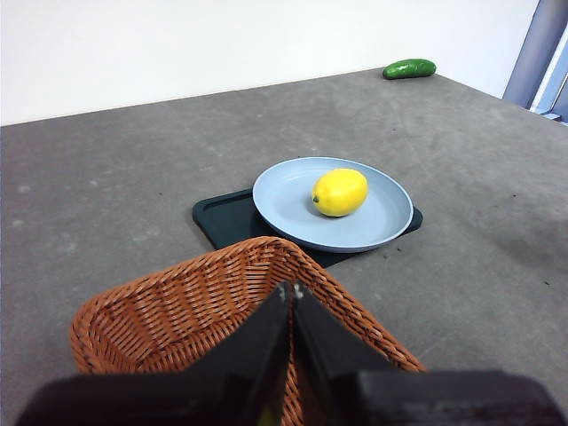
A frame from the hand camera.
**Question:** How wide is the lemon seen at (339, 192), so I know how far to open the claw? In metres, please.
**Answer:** Roughly 0.070 metres

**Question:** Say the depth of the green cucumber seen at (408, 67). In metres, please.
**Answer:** Roughly 0.993 metres

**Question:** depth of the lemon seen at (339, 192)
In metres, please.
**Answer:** Roughly 0.492 metres

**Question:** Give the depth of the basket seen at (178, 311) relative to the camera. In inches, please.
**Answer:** Roughly 13.5 inches

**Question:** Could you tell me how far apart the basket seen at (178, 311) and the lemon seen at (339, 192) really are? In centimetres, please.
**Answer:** Roughly 24.1 centimetres

